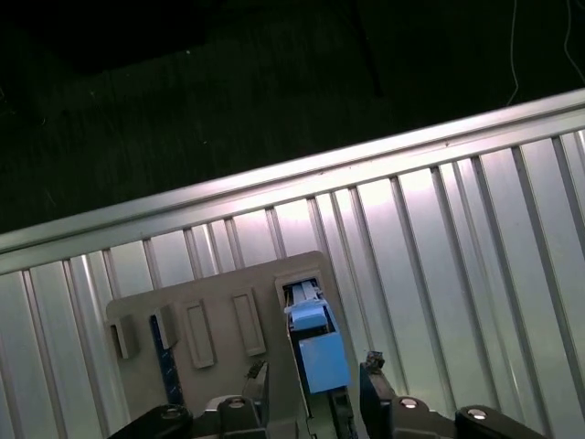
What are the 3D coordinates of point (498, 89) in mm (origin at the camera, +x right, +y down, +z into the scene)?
(649, -423, 1128)

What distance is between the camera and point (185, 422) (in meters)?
0.10

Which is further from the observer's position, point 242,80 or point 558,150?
point 242,80

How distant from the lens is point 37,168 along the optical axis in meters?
1.13

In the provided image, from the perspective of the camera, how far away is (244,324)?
1.044 ft

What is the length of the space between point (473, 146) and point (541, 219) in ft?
0.31

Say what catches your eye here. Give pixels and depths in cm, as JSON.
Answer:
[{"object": "disk", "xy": [317, 358], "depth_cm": 17.6}]

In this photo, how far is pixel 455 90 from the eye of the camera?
1128mm

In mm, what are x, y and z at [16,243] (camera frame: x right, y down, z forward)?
(-258, 19, 334)

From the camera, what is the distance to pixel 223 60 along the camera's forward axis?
1.15 meters

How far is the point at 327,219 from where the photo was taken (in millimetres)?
337

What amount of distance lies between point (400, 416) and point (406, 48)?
1.25 meters

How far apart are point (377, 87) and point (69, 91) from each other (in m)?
0.97

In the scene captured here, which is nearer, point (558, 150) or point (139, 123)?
point (558, 150)

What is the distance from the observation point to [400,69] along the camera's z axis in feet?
3.73

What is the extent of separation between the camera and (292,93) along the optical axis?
1.14 meters

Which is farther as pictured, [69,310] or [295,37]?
[295,37]

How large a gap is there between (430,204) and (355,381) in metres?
0.18
